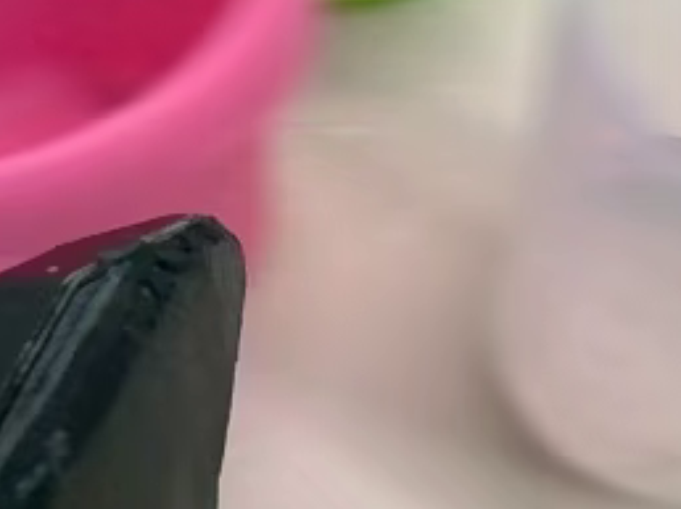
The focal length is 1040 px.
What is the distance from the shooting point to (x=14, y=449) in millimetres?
63

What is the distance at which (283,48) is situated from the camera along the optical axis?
0.172 m

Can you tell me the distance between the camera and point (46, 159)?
15.5cm

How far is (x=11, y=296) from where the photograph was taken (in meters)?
0.074

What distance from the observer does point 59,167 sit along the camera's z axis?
15.5 cm

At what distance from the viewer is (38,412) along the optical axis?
0.212ft

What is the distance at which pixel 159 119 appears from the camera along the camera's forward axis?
0.159 m

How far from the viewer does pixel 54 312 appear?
7.2 centimetres
